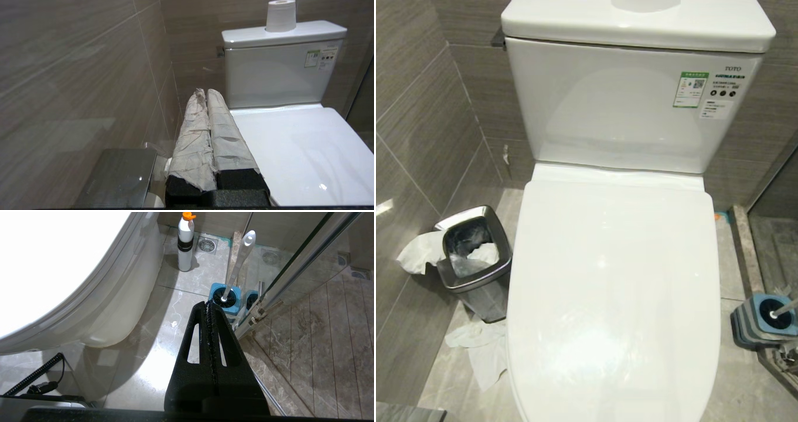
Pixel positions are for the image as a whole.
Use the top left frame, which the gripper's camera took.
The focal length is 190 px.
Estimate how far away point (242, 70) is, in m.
0.739
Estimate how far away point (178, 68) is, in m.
1.046
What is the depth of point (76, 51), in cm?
30.3
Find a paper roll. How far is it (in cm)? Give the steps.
Pixel: (281, 16)
Endpoints: (267, 16), (295, 16)
Size in the image = 295 − 267 = 28 px
True size ≈ 9.9 cm
Depth = focal length × true size ÷ size in the image = 190 × 9.9 ÷ 28 = 67.2 cm
